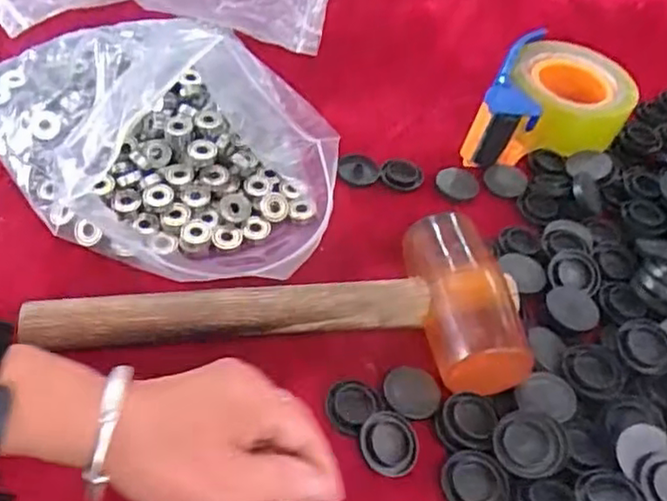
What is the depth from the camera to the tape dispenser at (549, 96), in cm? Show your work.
Edges: (482, 99), (639, 99)
Physical size across the view ≈ 12.9 cm
Size in the image = 639 − 482 = 157 px
Focal length ≈ 660 px
Distance from the camera = focal length × physical size ÷ size in the image = 660 × 12.9 ÷ 157 = 54.2 cm
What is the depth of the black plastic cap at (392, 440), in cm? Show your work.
Edges: (388, 411), (388, 477)
Physical size across the view ≈ 3.7 cm
Size in the image = 477 − 411 = 66 px
Distance from the camera = focal length × physical size ÷ size in the image = 660 × 3.7 ÷ 66 = 37.0 cm
